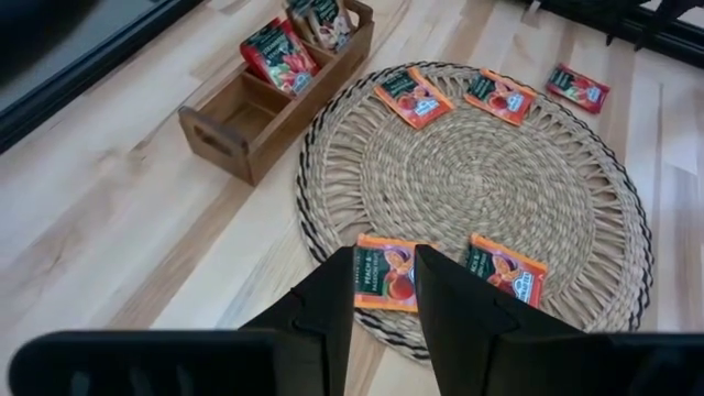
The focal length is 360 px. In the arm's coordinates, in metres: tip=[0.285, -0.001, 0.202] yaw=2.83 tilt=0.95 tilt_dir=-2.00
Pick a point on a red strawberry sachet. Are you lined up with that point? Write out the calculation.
Red strawberry sachet: at (275, 54)
Going straight down, the gripper lands at: (324, 369)
Error right in the picture: about -0.070 m
Error up in the picture: about 0.283 m
Picture right, in the arm's axes = (cos(yaw), sin(yaw)) = (cos(2.83), sin(2.83)) = (-0.952, 0.307)
Picture up, in the arm's axes = (-sin(yaw), cos(yaw)) = (-0.307, -0.952)
Move = error right * picture right + error up * picture up = -0.070 * (-0.952, 0.307) + 0.283 * (-0.307, -0.952) = (-0.020, -0.291) m
Goal = tip + move = (0.285, -0.001) + (-0.020, -0.291) = (0.265, -0.292) m
Length of the move = sqrt((-0.020)^2 + (-0.291)^2) = 0.292 m
Lined up (within 0.02 m)? 0.292 >= 0.02, so no
